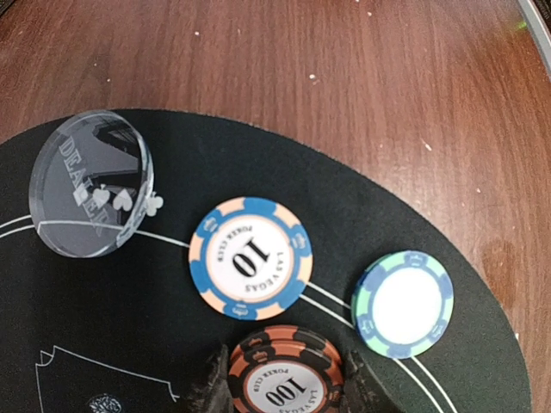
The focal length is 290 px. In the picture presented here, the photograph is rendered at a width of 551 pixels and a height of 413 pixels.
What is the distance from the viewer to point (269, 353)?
3.26 inches

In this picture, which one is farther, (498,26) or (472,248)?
(498,26)

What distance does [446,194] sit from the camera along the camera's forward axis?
0.110 meters

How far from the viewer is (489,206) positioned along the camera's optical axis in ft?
0.363

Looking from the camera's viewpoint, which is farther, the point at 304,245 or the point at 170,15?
the point at 170,15

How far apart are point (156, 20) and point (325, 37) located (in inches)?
3.44

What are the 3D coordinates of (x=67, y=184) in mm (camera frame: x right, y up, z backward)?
(-88, 13, -96)

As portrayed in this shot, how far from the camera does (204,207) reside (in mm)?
103

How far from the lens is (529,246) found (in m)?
0.109

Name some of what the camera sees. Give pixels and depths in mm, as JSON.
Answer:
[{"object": "green chip", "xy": [402, 303], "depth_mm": 94}]

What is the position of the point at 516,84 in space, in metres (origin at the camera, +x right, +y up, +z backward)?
(0.139, 0.078, -0.122)

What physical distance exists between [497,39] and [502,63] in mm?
21

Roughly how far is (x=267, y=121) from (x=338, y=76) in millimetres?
39

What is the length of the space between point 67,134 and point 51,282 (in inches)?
2.54

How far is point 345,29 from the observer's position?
12.0 cm

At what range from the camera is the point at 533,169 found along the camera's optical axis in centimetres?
11.4

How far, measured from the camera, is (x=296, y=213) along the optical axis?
0.104m
